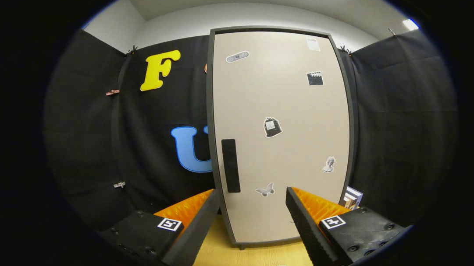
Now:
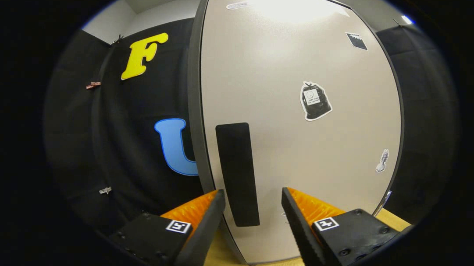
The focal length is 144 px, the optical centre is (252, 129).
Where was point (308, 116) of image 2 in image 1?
[267, 135]
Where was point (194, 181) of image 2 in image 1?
[202, 177]
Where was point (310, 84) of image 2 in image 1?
[270, 118]
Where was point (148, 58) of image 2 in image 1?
[164, 73]
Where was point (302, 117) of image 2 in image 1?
[264, 136]
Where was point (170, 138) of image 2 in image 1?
[183, 142]
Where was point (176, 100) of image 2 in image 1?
[189, 111]
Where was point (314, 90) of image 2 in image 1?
[271, 121]
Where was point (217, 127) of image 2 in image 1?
[222, 141]
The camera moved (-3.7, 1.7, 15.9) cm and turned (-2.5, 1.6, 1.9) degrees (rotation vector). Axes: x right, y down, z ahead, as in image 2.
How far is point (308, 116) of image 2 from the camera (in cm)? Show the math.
Same point in image 1: (267, 135)
Lens distortion: small
With the camera's turn undone = (267, 135) rotated by (2.5, -1.6, -1.9) degrees = (263, 128)
Disparity in x = 263 - 308 = -45 px
Pixels from centre = 263 - 252 = 11 px
Depth = (focal length * move right - pixels from centre * move ahead) / disparity = (144 * (-3.7) - 11 * 15.9) / (-45) = (-532.8 - 174.9) / (-45) = -707.7 / (-45) = 15.7 cm
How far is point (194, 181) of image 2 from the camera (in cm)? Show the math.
Same point in image 1: (202, 177)
Lens distortion: too large to triangulate
Estimated depth: about 56.0 cm
